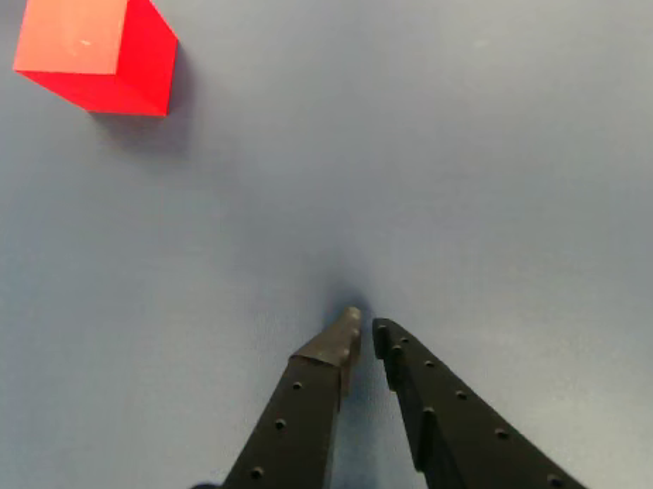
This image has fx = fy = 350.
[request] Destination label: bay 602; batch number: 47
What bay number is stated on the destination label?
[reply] The destination label states bay 602.
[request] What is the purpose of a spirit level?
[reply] A spirit level is used to check whether a surface is horizontal or vertical.
[request] Depth estimate for the spot at pixel column 629, row 475, please. Report lengths in inches. Round it. Reply in plain English.
[reply] About 6 inches.
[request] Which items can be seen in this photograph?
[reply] A red block, a pair of dark gripper fingers and a plain grey surface are visible.
[request] Less than 3 inches between the lens and the spot at pixel column 373, row 28? (yes/no)
[reply] no
[request] From the camera, how far is the red cube @ column 96, row 42 in inches? Round it. Reply in plain English.
[reply] The camera is 5 inches from the red cube @ column 96, row 42.
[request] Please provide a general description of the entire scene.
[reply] The view looks down on a smooth grey surface that is mostly empty. A bright red block is partly cut off by the edge of the image at the upper left. Two dark gripper fingers with small holes along them extend into the view from the bottom.
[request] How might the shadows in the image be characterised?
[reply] Soft and diffuse.
